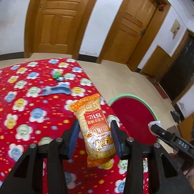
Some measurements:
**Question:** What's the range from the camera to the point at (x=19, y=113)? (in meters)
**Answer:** 0.149 m.

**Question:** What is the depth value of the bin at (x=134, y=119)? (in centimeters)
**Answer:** 42.6 cm.

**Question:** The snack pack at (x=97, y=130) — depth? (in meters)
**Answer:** 0.107 m.

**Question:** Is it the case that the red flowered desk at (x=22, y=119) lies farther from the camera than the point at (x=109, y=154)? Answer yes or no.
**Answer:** Yes.

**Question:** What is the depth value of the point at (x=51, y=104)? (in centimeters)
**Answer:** 19.6 cm.

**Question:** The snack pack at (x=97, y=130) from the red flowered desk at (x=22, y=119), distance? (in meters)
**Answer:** 0.164 m.

